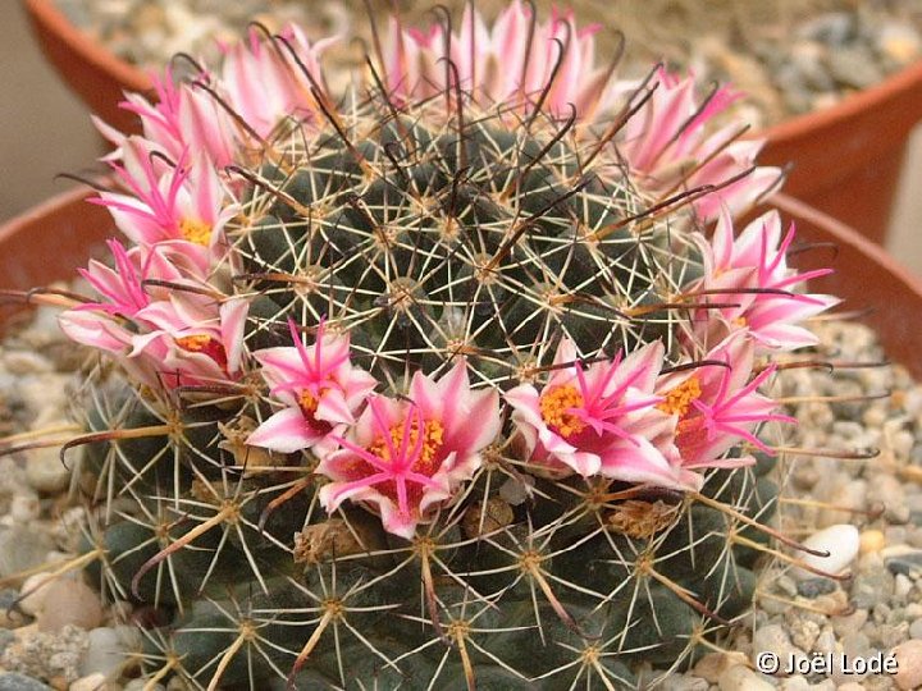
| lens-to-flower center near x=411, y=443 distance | 19.5cm |
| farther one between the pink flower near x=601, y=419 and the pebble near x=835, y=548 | The pebble |
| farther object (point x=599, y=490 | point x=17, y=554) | Point x=17, y=554 |
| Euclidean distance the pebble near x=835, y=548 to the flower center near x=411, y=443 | 6.3cm |
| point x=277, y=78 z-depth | 23.5cm |
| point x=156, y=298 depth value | 20.9cm |
